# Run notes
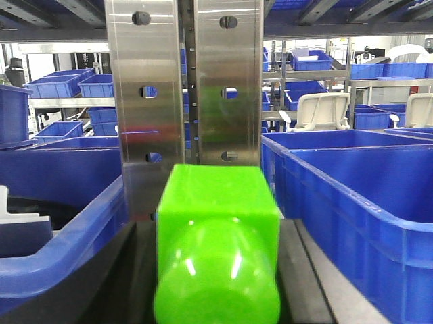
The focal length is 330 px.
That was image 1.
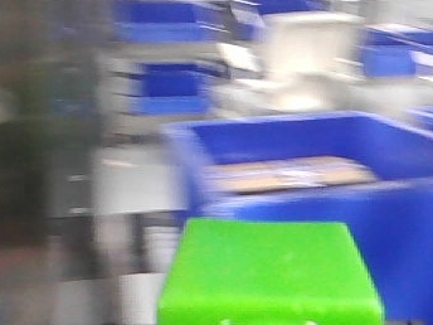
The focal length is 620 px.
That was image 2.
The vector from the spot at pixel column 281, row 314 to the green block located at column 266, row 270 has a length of 0.011 metres.
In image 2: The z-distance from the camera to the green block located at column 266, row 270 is 0.098 metres.
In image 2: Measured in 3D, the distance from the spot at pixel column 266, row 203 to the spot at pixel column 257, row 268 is 0.452 metres.
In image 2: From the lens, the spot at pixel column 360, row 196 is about 0.581 metres away.
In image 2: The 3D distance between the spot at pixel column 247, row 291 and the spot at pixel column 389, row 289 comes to 0.537 metres.
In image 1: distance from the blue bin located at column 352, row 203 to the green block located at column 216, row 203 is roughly 0.258 metres
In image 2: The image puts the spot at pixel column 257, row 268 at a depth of 0.098 metres.
